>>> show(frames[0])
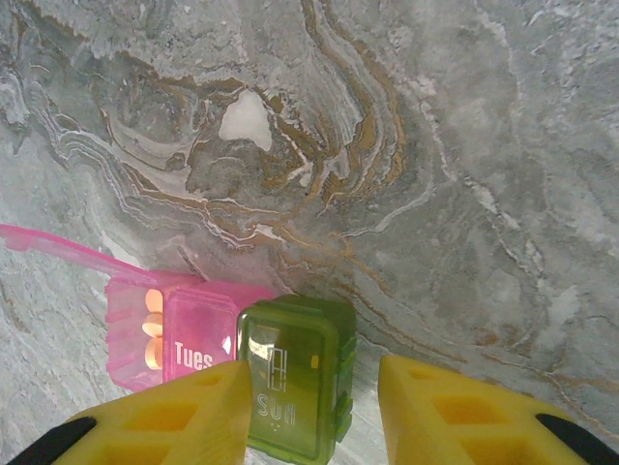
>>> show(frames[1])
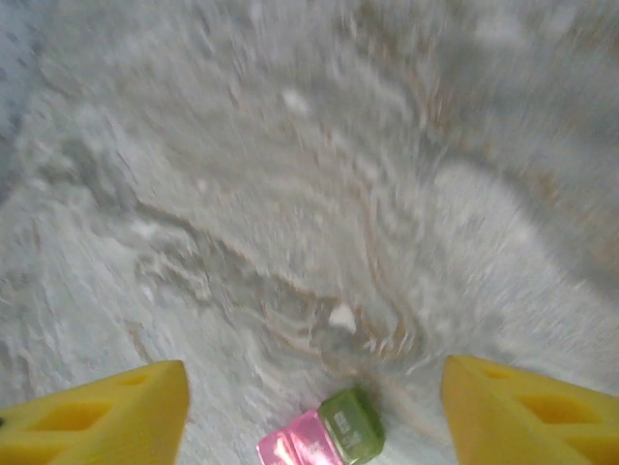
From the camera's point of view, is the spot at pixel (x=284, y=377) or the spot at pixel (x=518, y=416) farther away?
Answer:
The spot at pixel (x=284, y=377).
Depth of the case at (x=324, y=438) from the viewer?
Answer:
24.1 cm.
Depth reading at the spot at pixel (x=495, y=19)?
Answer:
25.2 cm.
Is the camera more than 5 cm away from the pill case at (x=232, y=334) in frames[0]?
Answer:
Yes.
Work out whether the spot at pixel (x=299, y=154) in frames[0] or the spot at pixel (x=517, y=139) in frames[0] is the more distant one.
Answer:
The spot at pixel (x=299, y=154) in frames[0].
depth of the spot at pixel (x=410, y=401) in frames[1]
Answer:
24.2 cm.
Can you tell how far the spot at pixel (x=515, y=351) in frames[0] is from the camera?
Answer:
9.7 cm.
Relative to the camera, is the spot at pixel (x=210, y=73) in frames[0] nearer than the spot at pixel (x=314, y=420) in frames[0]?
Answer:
No.
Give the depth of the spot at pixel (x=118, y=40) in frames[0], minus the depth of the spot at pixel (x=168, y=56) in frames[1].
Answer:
-25.1 cm.
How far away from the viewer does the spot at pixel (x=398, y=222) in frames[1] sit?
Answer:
26.2 cm.
